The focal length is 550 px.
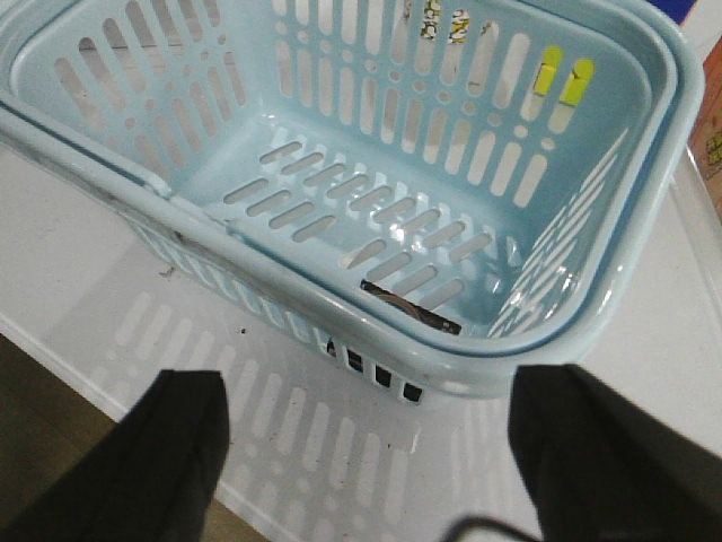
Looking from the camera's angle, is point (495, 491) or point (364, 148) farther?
point (364, 148)

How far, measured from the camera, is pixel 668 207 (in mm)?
448

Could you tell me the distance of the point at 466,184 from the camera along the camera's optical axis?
0.427m

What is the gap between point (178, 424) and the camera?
91 millimetres

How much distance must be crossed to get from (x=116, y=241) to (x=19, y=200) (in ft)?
0.300

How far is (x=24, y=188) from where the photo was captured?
0.450 m

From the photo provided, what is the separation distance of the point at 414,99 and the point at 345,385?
8.02 inches

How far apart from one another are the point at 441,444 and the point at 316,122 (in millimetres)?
271

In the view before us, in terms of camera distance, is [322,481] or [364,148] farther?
[364,148]

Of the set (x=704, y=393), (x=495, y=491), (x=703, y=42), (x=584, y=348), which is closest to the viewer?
(x=584, y=348)

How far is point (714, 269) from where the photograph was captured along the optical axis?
0.422 meters

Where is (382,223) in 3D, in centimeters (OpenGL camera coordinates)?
(2.0, 2.7, -43.1)

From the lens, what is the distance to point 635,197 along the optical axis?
0.227 m

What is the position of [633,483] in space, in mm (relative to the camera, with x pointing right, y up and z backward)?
(39, -32, -78)

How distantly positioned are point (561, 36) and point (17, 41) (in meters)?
0.282

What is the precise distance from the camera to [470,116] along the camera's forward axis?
1.238 ft

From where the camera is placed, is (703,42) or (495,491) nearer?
(495,491)

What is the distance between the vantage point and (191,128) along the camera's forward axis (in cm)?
41.5

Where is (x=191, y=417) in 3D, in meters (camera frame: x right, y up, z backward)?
(-0.028, -0.027, -0.093)

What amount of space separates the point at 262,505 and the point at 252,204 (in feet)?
0.710

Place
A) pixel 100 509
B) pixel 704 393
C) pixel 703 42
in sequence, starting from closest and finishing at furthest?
pixel 100 509
pixel 704 393
pixel 703 42

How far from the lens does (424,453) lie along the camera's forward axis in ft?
1.167

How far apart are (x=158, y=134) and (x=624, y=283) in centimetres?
31.4
